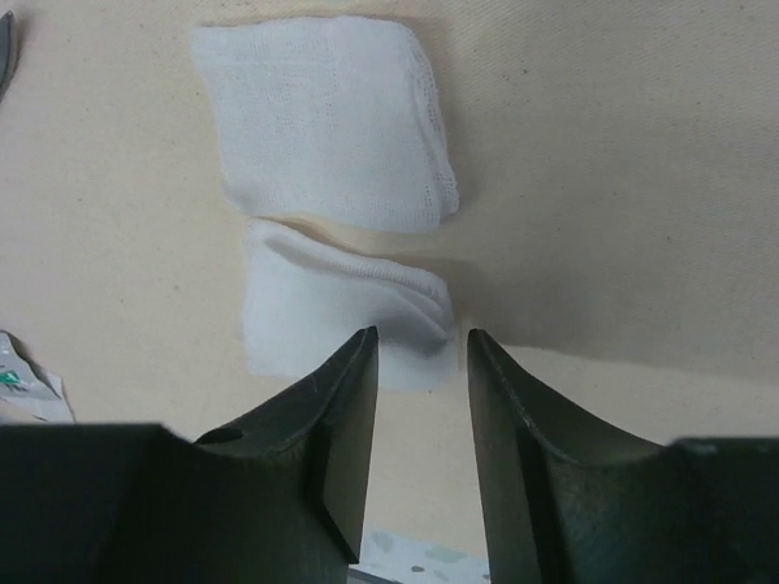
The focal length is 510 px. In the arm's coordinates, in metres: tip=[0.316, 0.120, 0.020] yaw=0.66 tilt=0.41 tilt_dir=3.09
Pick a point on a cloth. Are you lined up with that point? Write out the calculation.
Cloth: at (330, 128)
Where the gripper would land: (426, 332)
Gap right in the picture ≈ -0.026 m
Gap up in the picture ≈ 0.058 m
Picture right, in the arm's axes = (cos(yaw), sin(yaw)) = (cos(0.66), sin(0.66)) = (0.790, 0.613)
Picture up, in the arm's axes = (-sin(yaw), cos(yaw)) = (-0.613, 0.790)
Move = gap right · picture right + gap up · picture up = -0.026 · (0.790, 0.613) + 0.058 · (-0.613, 0.790) = (-0.056, 0.030) m
Goal = tip + move = (0.316, 0.120) + (-0.056, 0.030) = (0.260, 0.150) m
Length of the move = √((-0.056)² + 0.030²) = 0.064 m
Lined up (within 0.02 m)? 0.064 ≥ 0.02, so no
